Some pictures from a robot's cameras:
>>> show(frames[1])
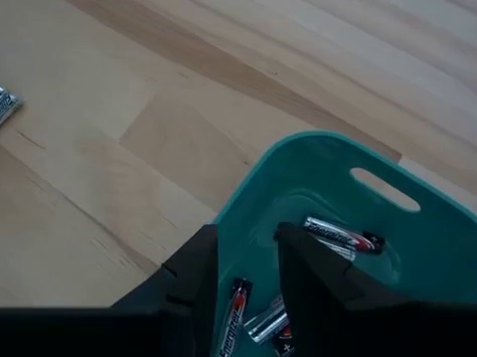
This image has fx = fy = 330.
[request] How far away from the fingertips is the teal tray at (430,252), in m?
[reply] 0.103 meters
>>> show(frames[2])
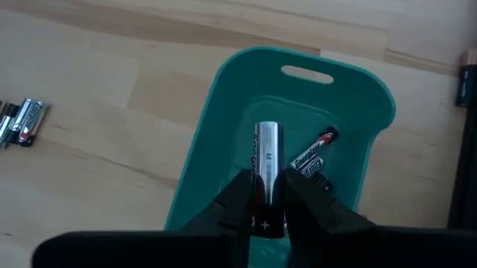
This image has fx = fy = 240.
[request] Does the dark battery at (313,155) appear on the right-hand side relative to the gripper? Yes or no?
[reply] yes
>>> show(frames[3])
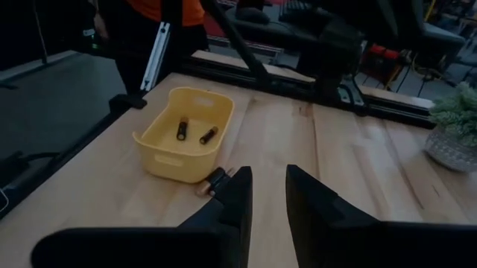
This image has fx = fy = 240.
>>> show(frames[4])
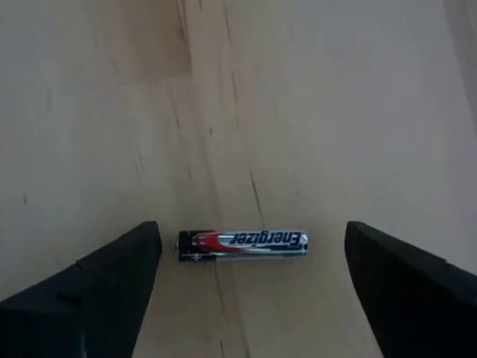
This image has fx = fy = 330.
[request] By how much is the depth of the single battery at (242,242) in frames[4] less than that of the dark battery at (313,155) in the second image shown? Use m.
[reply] 0.071 meters
